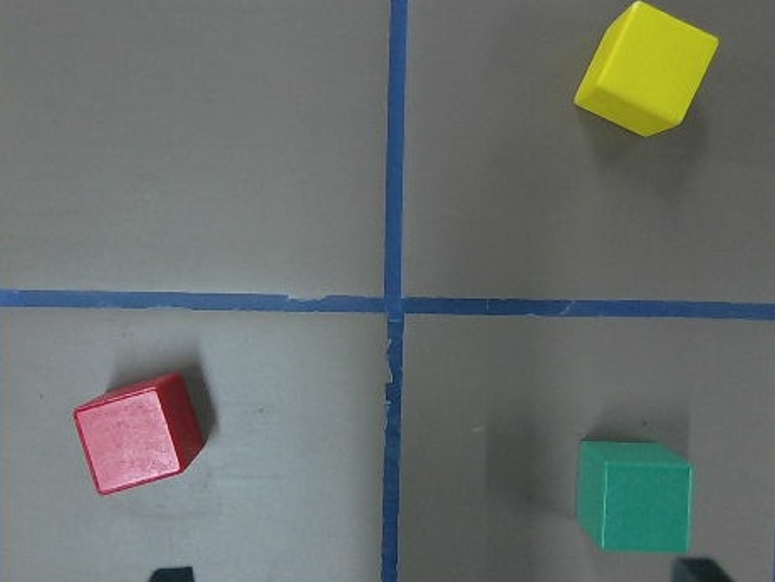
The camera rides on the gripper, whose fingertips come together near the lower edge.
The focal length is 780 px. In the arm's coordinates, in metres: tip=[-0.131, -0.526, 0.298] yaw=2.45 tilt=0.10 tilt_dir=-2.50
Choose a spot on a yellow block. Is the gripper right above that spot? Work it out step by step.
Yellow block: pixel (644, 69)
Spot straight below the gripper: (380, 389)
Gap right in the image ≈ 0.141 m
Gap up in the image ≈ 0.173 m
Image right, in the arm's axes = (cos(yaw), sin(yaw)) = (cos(2.45), sin(2.45)) = (-0.770, 0.638)
Image up, in the arm's axes = (-sin(yaw), cos(yaw)) = (-0.638, -0.770)
Move = gap right × image right + gap up × image up = 0.141 × (-0.770, 0.638) + 0.173 × (-0.638, -0.770) = (-0.219, -0.043) m
Target = tip + move = (-0.131, -0.526) + (-0.219, -0.043) = (-0.350, -0.569) m
Length of the move = √((-0.219)² + (-0.043)²) = 0.223 m
Lined up (within 0.02 m)? 0.223 ≥ 0.02, so no
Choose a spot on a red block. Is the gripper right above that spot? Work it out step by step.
Red block: pixel (138, 433)
Spot straight below the gripper: (380, 389)
Gap right in the image ≈ -0.131 m
Gap up in the image ≈ -0.014 m
Image right, in the arm's axes = (cos(yaw), sin(yaw)) = (cos(2.45), sin(2.45)) = (-0.770, 0.638)
Image up, in the arm's axes = (-sin(yaw), cos(yaw)) = (-0.638, -0.770)
Move = gap right × image right + gap up × image up = -0.131 × (-0.770, 0.638) + (-0.014) × (-0.638, -0.770) = (0.110, -0.073) m
Target = tip + move = (-0.131, -0.526) + (0.110, -0.073) = (-0.021, -0.599) m
Length of the move = √(0.110² + (-0.073)²) = 0.132 m
Lined up (within 0.02 m)? 0.132 ≥ 0.02, so no
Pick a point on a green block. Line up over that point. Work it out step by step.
Green block: pixel (634, 495)
Spot straight below the gripper: (380, 389)
Gap right in the image ≈ 0.136 m
Gap up in the image ≈ -0.055 m
Image right, in the arm's axes = (cos(yaw), sin(yaw)) = (cos(2.45), sin(2.45)) = (-0.770, 0.638)
Image up, in the arm's axes = (-sin(yaw), cos(yaw)) = (-0.638, -0.770)
Move = gap right × image right + gap up × image up = 0.136 × (-0.770, 0.638) + (-0.055) × (-0.638, -0.770) = (-0.070, 0.129) m
Target = tip + move = (-0.131, -0.526) + (-0.070, 0.129) = (-0.201, -0.397) m
Length of the move = √((-0.070)² + 0.129²) = 0.147 m
Lined up to begin with (within 0.02 m)? 0.147 ≥ 0.02, so no
